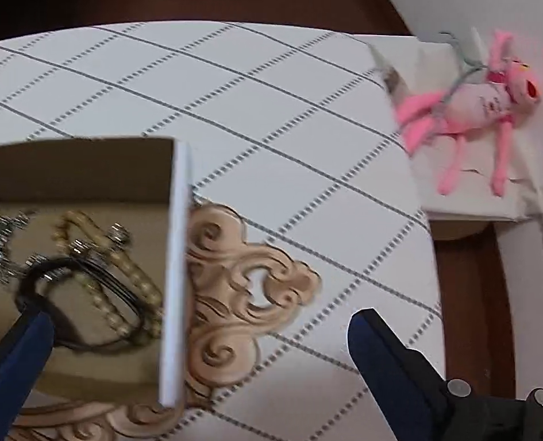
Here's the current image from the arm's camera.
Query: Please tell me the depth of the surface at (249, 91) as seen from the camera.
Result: 26.3 centimeters
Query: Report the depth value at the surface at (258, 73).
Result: 27.2 centimeters
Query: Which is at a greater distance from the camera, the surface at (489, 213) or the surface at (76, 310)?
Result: The surface at (489, 213)
